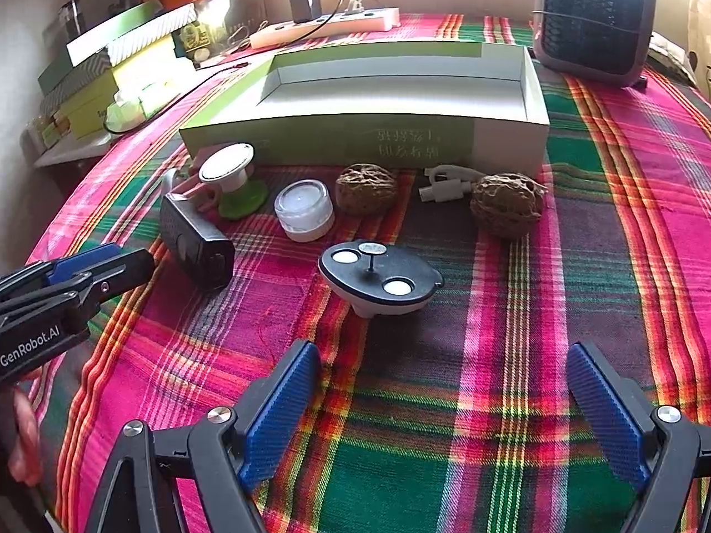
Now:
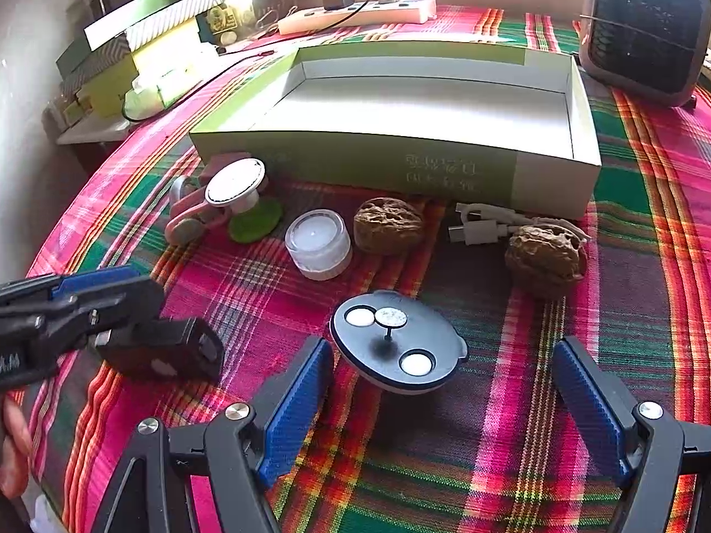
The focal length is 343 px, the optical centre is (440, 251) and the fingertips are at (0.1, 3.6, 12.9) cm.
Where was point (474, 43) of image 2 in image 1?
[435, 41]
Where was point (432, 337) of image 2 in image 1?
[410, 268]
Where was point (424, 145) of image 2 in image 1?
[393, 120]
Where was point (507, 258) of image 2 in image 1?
[472, 205]
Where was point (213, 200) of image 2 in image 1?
[207, 178]
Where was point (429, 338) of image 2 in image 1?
[407, 269]
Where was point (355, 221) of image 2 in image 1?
[336, 184]
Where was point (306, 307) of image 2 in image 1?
[294, 264]
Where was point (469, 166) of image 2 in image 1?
[434, 134]
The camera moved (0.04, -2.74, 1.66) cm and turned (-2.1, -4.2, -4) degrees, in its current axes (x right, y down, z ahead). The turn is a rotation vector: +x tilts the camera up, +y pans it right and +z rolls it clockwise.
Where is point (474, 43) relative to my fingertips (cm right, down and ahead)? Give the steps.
Match in image 1: (435, 41)
Lens distortion: too large to triangulate
Depth by eye ≈ 23.0 cm
Right of the camera ≈ 2.6 cm
Down from the camera ≈ -16.2 cm
From the fingertips = (right, down, depth) - fingertips = (2.6, -16.2, 23.0) - (0.1, 3.6, 12.9) = (2.5, -19.8, 10.1) cm
Is that point where the fingertips would close? no
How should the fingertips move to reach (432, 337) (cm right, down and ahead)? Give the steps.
Match in image 1: (410, 268)
Lens distortion: small
With the camera's turn undone = (410, 268) rotated by (2.1, 4.2, 4) degrees = (435, 254)
Disparity in y = 254 - 337 = -83 px
Pixels from centre = 254 - 251 = 3 px
Depth = (focal length * move down - pixels from centre * move ahead) / disparity = (343 * (-2.74) - 3 * 1.66) / (-83) = (-939.82 - 4.98) / (-83) = -944.8 / (-83) = 11.4 cm
Right of the camera = (x - centre x) * depth / focal length = (432 - 440) * 11.4 / 343 = -0.3 cm
Down from the camera = (y - centre y) * depth / focal length = (337 - 251) * 11.4 / 343 = 2.9 cm
From the fingertips = (right, down, depth) - fingertips = (-0.3, 2.9, 11.4) - (0.1, 3.6, 12.9) = (-0.4, -0.7, -1.5) cm
Is that point where the fingertips would close? maybe
